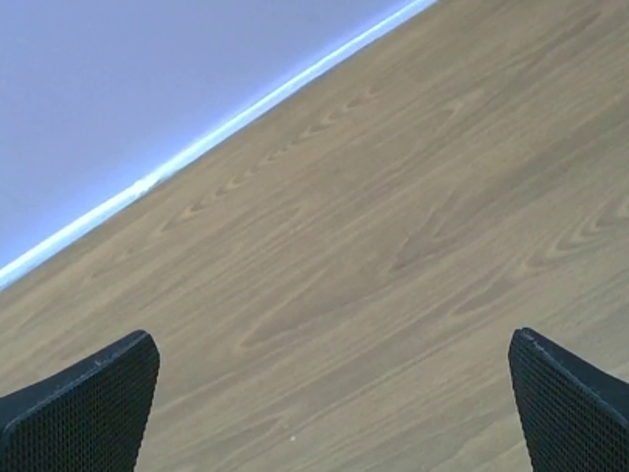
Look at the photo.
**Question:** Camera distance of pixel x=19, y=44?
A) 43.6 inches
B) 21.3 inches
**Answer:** B)

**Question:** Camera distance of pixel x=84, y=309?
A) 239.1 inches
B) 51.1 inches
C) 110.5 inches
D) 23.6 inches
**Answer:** D)

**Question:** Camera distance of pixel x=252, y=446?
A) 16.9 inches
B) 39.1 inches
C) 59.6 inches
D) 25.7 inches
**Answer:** A)

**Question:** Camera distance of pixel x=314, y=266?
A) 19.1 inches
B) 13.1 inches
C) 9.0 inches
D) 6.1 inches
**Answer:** A)

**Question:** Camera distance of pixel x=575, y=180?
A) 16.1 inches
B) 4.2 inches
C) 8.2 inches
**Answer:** A)

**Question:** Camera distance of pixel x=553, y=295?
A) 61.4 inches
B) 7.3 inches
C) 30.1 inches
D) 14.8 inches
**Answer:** D)

